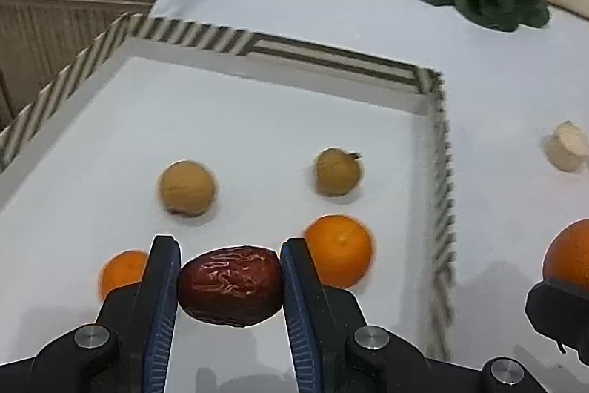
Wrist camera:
distance the wrinkly red date at (227, 288) and the small brown fruit at (338, 170)
Measure in centimeters.
Approx. 13.3 centimeters

For a two-finger grasp, how wide is the small brown fruit at (338, 170), in centimeters?
Approx. 2.5 centimeters

Looking at this photo, what's the depth of the small brown fruit at (338, 170), in centimeters?
Approx. 22.7 centimeters

